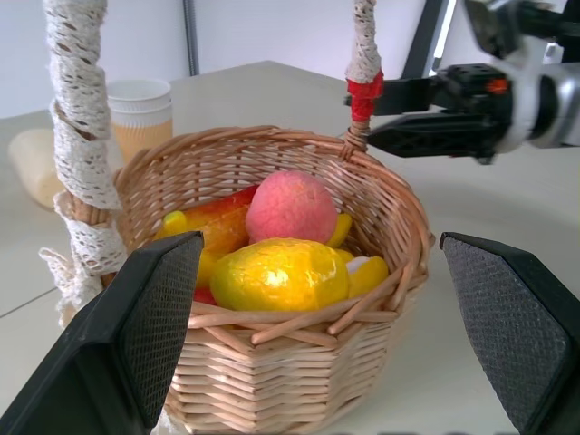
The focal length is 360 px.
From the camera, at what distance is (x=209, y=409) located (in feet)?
0.56

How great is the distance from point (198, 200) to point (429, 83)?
209mm

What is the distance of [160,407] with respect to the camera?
7.4 cm

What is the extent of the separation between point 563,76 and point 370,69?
0.393ft

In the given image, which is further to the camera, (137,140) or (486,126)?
(137,140)

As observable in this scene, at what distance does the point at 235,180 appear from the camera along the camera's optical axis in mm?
303

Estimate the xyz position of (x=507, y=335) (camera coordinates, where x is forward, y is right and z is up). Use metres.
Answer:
(0.073, 0.045, -0.024)

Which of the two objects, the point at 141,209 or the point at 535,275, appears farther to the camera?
the point at 141,209

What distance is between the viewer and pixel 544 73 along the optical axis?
0.22 metres

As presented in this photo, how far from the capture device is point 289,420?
0.19 metres

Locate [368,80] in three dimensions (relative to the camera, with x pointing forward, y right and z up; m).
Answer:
(0.224, 0.049, 0.087)

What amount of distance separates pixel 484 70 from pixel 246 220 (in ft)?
0.63

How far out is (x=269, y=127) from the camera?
285 millimetres

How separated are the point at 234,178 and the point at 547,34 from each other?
0.24 meters

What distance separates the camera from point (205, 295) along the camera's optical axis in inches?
8.49

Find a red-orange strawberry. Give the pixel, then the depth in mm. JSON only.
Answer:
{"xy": [221, 223], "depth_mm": 258}

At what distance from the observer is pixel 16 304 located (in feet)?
0.87
